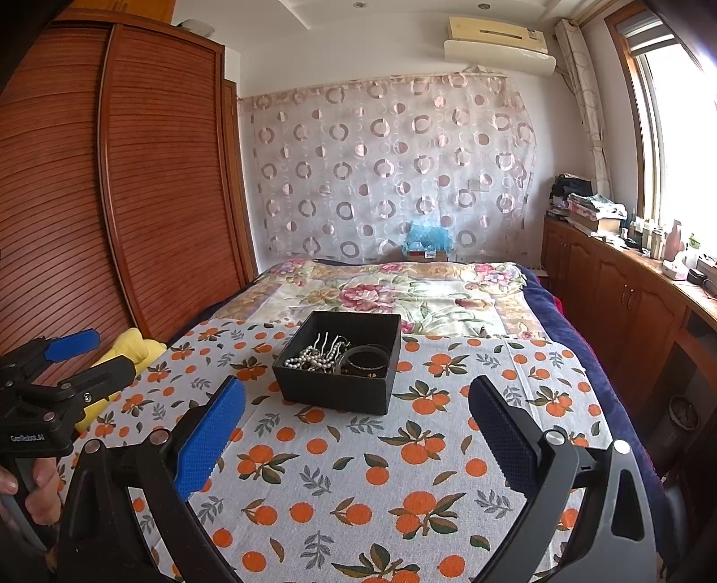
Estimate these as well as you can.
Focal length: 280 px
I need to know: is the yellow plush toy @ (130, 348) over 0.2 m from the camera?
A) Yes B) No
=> A
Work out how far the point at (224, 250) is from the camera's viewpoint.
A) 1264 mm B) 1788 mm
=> A
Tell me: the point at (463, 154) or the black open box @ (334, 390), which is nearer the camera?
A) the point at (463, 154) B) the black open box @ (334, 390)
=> B
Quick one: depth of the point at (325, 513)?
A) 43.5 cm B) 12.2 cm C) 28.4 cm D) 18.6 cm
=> D
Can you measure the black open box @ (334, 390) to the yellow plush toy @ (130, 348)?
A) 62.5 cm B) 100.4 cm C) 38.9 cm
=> A
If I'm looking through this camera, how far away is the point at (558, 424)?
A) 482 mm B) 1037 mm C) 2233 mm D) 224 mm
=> D
